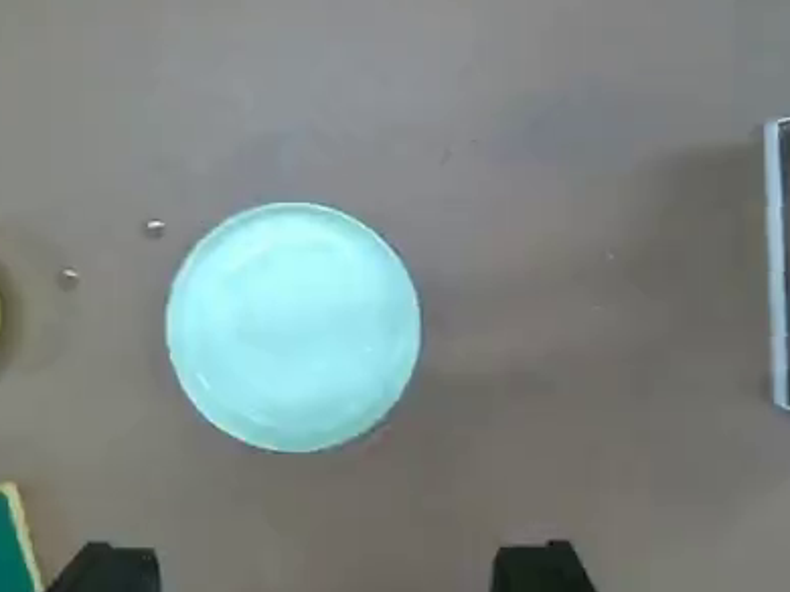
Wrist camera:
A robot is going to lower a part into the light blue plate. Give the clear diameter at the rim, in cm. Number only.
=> 17.2
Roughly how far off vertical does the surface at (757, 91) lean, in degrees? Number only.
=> 90
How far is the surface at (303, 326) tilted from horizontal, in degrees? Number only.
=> 1
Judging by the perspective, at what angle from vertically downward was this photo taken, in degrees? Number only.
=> 9
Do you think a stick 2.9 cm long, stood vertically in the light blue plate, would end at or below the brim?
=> no
